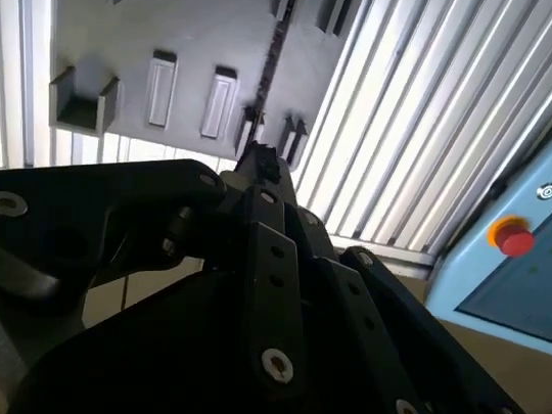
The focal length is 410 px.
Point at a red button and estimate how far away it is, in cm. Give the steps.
Position in the image: (513, 239)
Edges: (502, 228), (527, 253)
Size in pixels = √((527 - 502)² + (253 - 228)²) = 35 px
Physical size ≈ 3.1 cm
Depth = focal length · physical size / size in pixels = 410 · 3.1 / 35 = 36.3 cm
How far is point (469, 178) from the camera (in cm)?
37.8
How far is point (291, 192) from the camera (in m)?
0.139
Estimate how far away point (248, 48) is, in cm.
30.1
